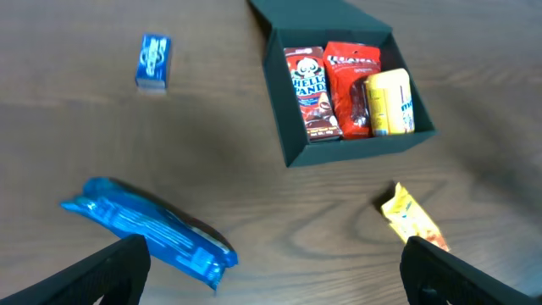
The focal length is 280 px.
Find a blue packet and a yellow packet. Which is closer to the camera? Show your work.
Blue packet: pixel (181, 245), depth ~ 28.0 cm
Yellow packet: pixel (411, 223), depth ~ 37.0 cm
Compare the depths: 28.0 < 37.0
Answer: blue packet
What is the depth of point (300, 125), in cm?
33.2
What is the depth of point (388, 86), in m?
0.361
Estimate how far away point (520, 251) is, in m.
0.428
